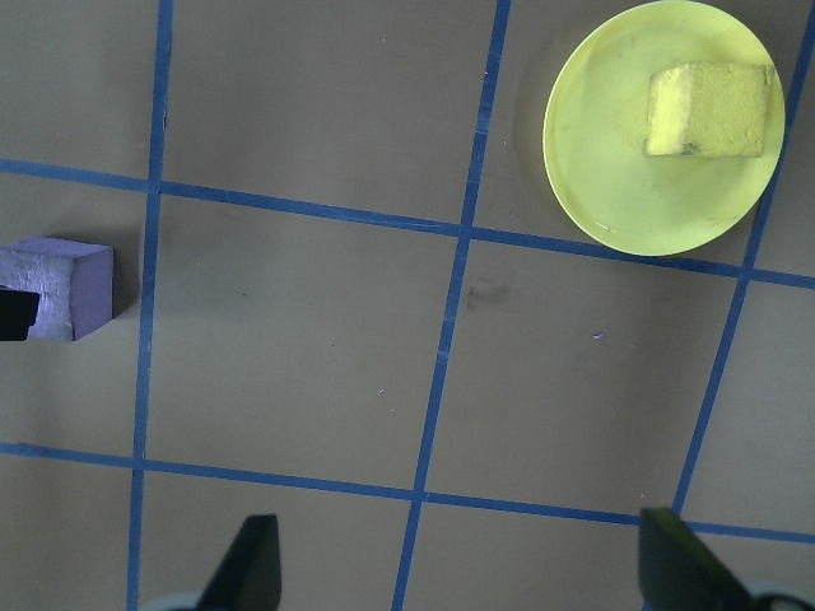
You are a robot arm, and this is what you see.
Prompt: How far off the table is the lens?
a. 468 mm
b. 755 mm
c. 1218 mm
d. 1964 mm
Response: a.

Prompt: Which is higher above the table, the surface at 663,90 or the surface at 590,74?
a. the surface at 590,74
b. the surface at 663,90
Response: b.

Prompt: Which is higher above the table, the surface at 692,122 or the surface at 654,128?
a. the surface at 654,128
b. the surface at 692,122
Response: b.

